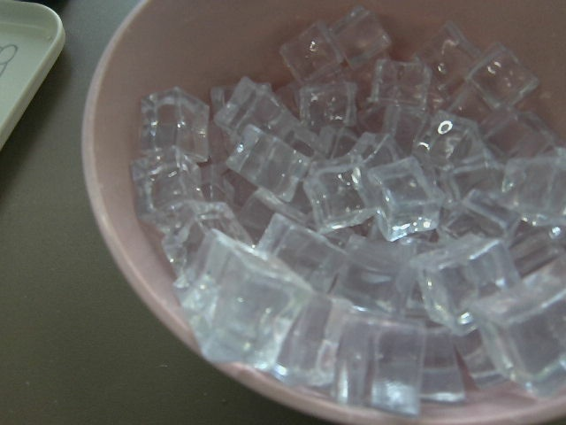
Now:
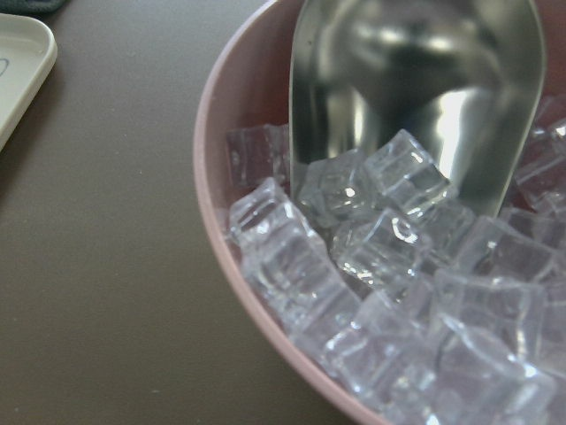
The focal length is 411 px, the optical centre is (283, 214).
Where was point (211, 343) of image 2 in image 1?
hidden
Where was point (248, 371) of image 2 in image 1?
hidden
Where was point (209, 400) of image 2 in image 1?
hidden
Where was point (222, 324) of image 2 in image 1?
hidden
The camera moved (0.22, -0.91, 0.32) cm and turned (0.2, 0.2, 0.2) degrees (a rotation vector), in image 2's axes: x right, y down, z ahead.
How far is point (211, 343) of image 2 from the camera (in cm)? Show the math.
Match in image 1: hidden, so can't triangulate
Depth by eye ≈ 19.6 cm
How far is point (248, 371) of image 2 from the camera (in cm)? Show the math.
Match in image 1: hidden, so can't triangulate
Depth by eye ≈ 19.1 cm
